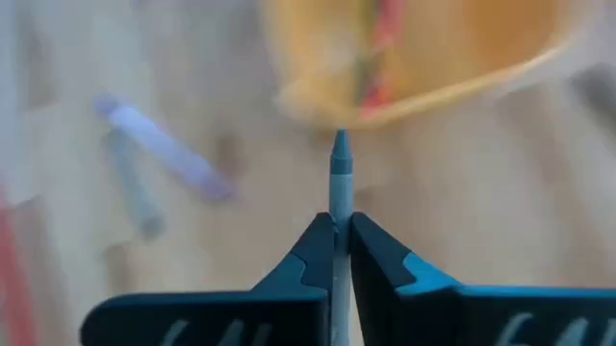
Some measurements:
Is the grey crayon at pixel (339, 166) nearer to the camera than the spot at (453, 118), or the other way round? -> The grey crayon at pixel (339, 166)
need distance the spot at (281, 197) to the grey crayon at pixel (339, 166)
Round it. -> Roughly 0.13m
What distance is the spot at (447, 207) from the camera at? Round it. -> Roughly 0.21m
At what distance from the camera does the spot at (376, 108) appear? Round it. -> Roughly 0.22m
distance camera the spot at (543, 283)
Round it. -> Roughly 0.20m
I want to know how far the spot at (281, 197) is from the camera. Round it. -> Roughly 0.22m
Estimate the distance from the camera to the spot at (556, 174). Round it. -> Roughly 0.21m
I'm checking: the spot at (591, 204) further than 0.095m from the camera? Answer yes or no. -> Yes
